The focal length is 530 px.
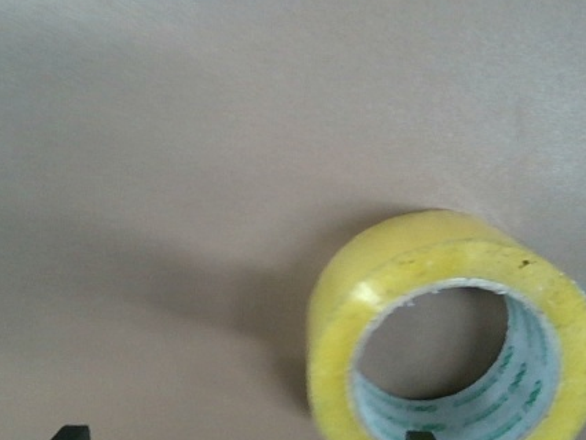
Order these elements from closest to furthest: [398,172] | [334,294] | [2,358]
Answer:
[334,294], [398,172], [2,358]

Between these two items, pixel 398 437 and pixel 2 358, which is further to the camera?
pixel 2 358

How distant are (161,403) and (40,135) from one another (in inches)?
5.34

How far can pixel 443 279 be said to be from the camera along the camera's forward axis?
18.7 centimetres

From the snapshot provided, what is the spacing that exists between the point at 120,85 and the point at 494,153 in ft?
0.517

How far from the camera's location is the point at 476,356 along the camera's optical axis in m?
0.246

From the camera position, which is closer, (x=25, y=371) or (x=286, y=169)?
(x=286, y=169)

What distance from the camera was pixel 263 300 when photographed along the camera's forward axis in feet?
0.793

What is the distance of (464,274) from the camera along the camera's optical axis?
18.7 cm

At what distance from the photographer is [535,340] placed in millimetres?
212

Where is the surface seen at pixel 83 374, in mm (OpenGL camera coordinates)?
(-102, -75, -251)

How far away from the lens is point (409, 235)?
0.666 feet

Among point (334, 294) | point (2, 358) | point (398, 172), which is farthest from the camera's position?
point (2, 358)

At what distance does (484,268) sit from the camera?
0.187 metres

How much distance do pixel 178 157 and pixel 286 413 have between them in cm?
13.2

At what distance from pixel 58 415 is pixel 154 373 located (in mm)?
56

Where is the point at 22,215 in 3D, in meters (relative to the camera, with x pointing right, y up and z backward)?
(-0.120, 0.002, -0.234)

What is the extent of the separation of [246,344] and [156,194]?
0.264 ft

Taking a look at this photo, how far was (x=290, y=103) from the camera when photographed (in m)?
0.223

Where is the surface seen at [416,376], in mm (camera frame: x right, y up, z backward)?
(58, -74, -249)

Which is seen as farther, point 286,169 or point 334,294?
point 286,169

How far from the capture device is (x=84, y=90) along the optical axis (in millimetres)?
223

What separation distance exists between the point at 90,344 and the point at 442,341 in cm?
16.6
